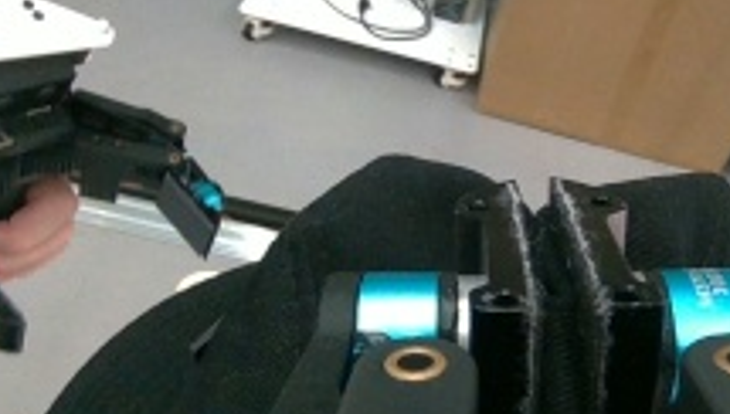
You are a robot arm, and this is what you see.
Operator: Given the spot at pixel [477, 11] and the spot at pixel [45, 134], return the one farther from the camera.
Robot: the spot at pixel [477, 11]
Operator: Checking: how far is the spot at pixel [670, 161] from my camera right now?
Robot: 2.01 metres
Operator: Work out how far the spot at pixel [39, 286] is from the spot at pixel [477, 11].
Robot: 1.47 metres
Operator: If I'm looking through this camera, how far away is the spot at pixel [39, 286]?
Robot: 1.42 metres
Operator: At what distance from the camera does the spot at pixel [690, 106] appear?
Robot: 1.89 metres
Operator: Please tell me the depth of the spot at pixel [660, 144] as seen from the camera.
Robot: 1.98 metres
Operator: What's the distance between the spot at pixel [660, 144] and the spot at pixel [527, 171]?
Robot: 0.42 metres
